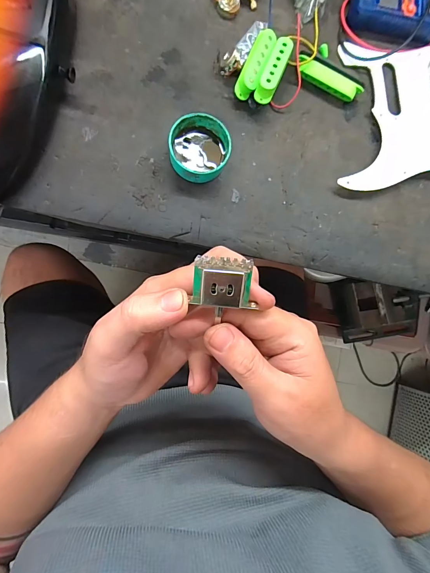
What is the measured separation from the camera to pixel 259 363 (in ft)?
0.63

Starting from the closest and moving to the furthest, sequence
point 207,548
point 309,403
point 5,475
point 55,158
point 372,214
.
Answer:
point 309,403 < point 207,548 < point 5,475 < point 55,158 < point 372,214

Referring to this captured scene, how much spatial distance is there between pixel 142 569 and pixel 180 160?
33.5cm

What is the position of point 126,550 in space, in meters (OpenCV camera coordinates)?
(-0.064, 0.191, 0.218)

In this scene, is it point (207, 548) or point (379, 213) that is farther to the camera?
point (379, 213)

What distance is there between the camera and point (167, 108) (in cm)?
32.0

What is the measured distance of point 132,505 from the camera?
0.27 metres

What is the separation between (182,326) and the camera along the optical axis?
19.4cm

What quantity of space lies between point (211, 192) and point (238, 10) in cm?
20.9

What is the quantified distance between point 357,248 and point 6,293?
0.54 metres

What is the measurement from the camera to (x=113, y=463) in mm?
293

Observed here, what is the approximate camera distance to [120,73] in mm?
316

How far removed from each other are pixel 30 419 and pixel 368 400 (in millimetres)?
1197

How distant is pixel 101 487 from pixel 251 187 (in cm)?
33.2

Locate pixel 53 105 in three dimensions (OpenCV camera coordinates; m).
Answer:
(-0.156, -0.176, 0.290)

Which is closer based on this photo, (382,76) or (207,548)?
(207,548)

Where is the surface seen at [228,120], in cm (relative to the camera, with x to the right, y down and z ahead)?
(1.5, -18.3, 32.9)

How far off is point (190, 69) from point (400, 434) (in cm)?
128.4

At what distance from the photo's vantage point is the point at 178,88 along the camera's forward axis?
12.73 inches

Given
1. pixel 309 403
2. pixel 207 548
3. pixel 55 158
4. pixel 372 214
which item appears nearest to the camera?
pixel 309 403

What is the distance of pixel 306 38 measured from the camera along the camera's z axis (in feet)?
1.12

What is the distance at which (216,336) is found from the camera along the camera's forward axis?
18.7 cm
